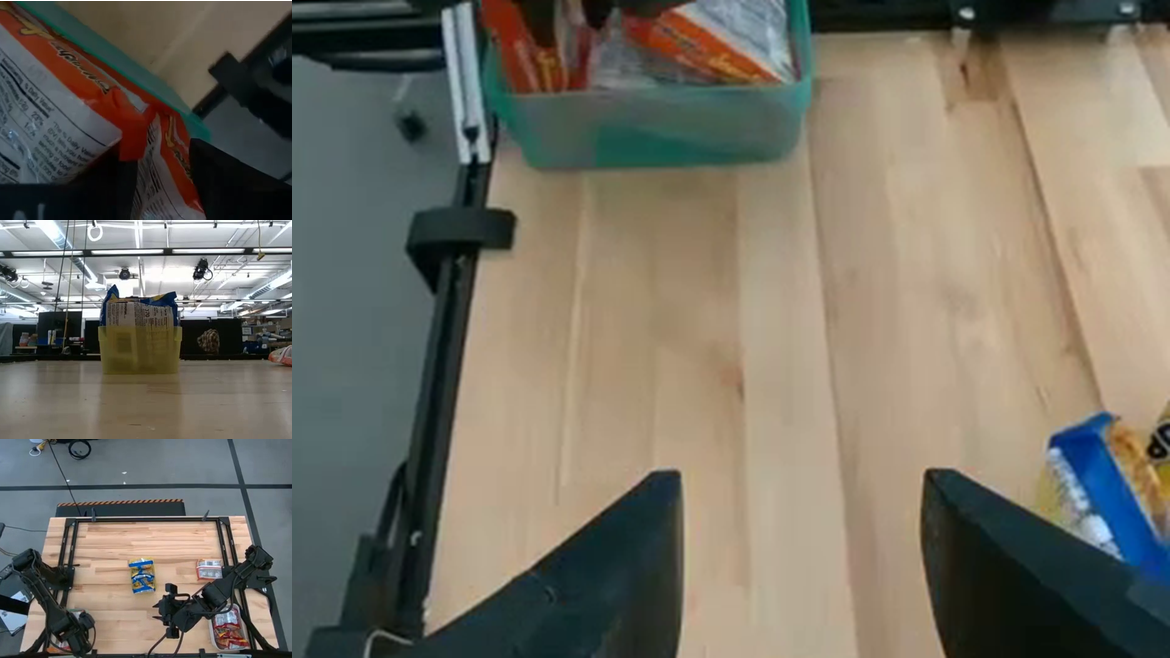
Query: How far to the left or right of where the gripper is pointing is the green tray @ 655,131? Round it.
Result: Left 6 centimeters.
Query: I want to point straight at the green tray @ 655,131. In my camera view, up or down?
Result: Up.
Query: Teleop check — nudging the hand 20 centimeters forward, would it still be short of the green tray @ 655,131? (yes/no)
Result: Yes.
